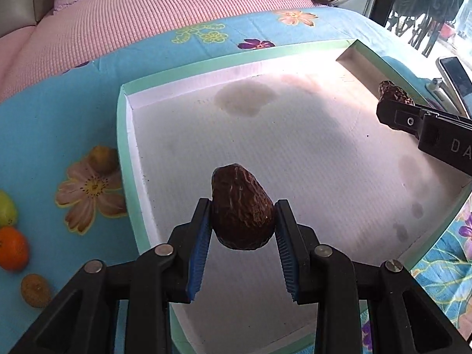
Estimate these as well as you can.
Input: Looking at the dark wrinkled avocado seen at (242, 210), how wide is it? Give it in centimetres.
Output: 3.0 cm
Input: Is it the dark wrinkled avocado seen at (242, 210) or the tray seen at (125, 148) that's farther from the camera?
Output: the tray
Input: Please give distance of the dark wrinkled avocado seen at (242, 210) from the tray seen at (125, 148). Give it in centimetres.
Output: 10.6 cm
